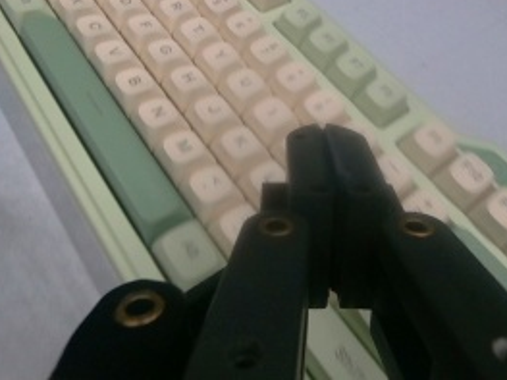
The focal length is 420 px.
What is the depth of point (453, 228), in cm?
15.0
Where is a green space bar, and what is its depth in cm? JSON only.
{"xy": [157, 211], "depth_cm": 13.8}
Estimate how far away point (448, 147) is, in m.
0.164
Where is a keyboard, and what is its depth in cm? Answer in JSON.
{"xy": [170, 56], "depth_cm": 17.7}
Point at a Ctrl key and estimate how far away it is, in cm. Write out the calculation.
Position in the image: (186, 251)
Edge pixels: (164, 269), (209, 239)
Size in the image = √((209 - 164)² + (269 - 239)²) = 54 px
Actual size ≈ 1.7 cm
Depth = focal length · actual size / size in the image = 420 · 1.7 / 54 = 13.2 cm
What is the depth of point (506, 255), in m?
0.149
